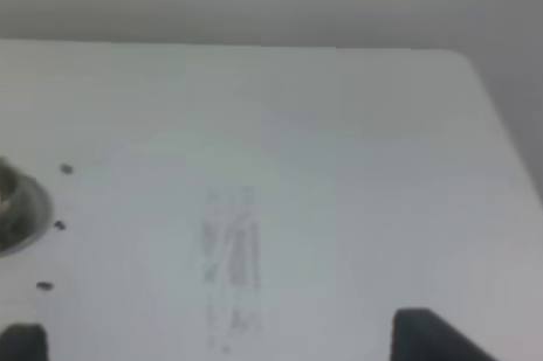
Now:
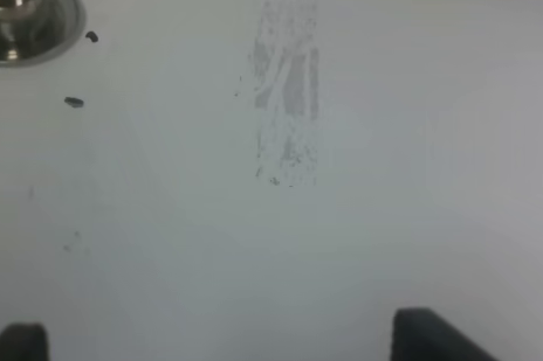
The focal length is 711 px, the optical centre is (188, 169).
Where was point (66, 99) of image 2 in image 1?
[37, 284]
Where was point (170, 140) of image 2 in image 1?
[130, 315]
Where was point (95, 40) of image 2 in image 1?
[62, 228]
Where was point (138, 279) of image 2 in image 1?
out of view
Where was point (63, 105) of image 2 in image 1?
[35, 289]
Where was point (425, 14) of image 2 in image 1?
[347, 190]
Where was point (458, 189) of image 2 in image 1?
[386, 345]
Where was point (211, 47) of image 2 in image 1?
[164, 228]
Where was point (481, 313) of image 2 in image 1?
out of view
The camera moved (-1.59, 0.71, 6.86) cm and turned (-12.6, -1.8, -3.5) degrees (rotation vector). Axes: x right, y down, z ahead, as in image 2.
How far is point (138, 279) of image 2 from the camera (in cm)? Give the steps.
In image 1: out of view, so can't triangulate
Estimated depth ≈ 38.7 cm
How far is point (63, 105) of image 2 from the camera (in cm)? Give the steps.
In image 1: (35, 289)
Lens distortion: small
Corrected for the turn = (35, 289) rotated by (12.6, 1.8, 3.5) degrees = (58, 123)
Shift in y = 123 − 105 = 18 px
Pixels from centre = 123 − 169 = -46 px
Depth = (focal length × move down − pixels from centre × move ahead) / shift = (711 × 0.71 − (-46) × 6.86) / 18 = (504.81 − (-315.56)) / 18 = 820.37 / 18 = 45.6 cm
